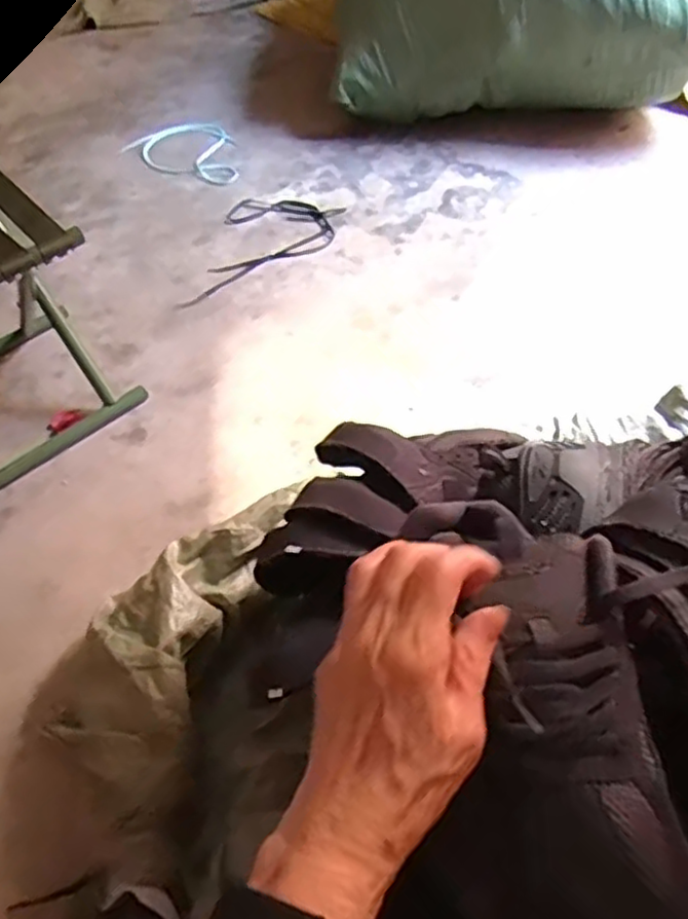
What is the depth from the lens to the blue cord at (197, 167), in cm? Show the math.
Edge pixels: (122, 149), (238, 174)
Real span across the view ≈ 24.6 cm
Span in the image = √((238 − 122)² + (174 − 149)²) = 119 px
Focal length ≈ 720 px
Distance = focal length × real span ÷ span in the image = 720 × 24.6 ÷ 119 = 148.8 cm
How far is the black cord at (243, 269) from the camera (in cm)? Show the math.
Edge pixels: (180, 305), (333, 239)
Real span across the view ≈ 29.6 cm
Span in the image = √((333 − 180)² + (305 − 239)²) = 167 px
Distance = focal length × real span ÷ span in the image = 720 × 29.6 ÷ 167 = 127.6 cm
